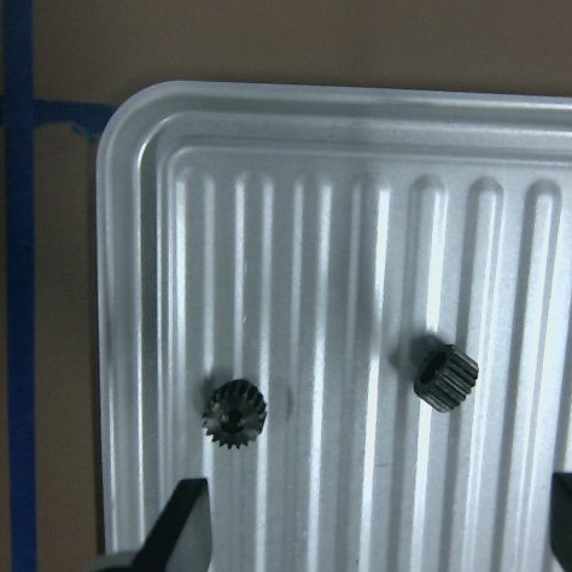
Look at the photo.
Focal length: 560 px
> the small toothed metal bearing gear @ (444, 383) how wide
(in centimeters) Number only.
2
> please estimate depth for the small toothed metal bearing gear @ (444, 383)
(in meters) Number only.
0.19
